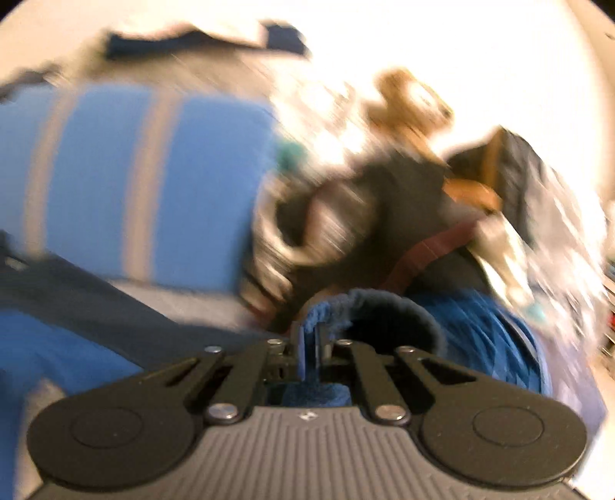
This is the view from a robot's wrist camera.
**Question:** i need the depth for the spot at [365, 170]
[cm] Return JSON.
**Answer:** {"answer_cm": 38.8}

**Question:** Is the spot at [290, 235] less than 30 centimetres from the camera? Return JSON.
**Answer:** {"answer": false}

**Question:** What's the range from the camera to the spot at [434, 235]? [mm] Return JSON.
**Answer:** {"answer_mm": 330}

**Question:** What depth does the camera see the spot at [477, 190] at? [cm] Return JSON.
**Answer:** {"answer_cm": 55.3}

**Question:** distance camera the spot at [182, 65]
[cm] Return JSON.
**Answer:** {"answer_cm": 39.3}

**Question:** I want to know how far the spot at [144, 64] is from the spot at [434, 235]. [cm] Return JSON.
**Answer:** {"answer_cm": 57.1}

